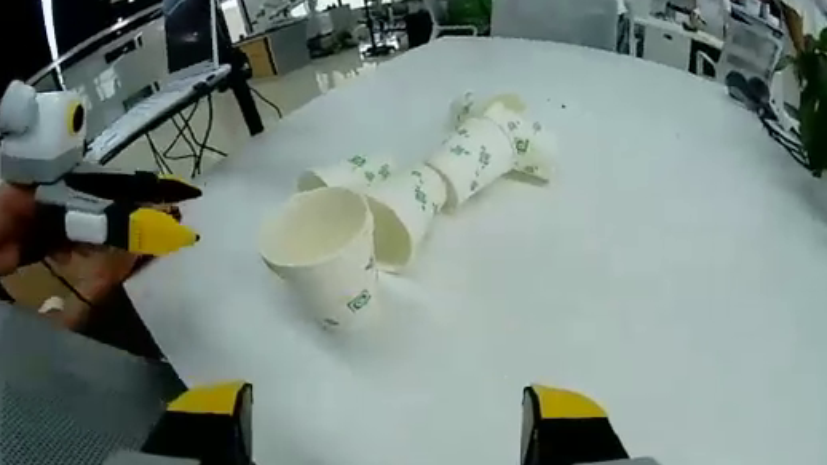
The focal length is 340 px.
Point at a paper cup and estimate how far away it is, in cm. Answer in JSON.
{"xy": [316, 243], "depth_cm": 23.0}
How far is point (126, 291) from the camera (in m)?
0.334
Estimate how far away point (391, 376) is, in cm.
21.4
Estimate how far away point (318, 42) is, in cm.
452.1
